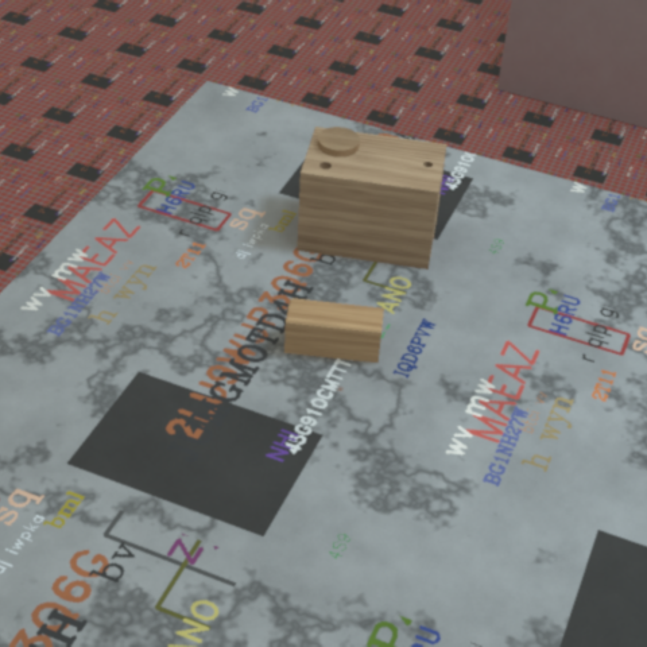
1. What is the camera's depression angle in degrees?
42 degrees
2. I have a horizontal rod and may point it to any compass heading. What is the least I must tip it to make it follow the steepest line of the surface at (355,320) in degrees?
0 degrees
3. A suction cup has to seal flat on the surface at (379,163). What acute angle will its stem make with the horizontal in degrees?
90 degrees
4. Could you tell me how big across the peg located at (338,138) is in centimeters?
3.4 cm
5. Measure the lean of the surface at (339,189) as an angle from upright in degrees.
0 degrees
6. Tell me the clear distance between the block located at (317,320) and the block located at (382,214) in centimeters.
9.2 cm
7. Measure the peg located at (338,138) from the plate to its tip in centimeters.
0.7 cm
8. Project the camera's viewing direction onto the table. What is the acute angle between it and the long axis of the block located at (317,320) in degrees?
86 degrees
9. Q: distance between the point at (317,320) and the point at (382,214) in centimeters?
12.2 cm
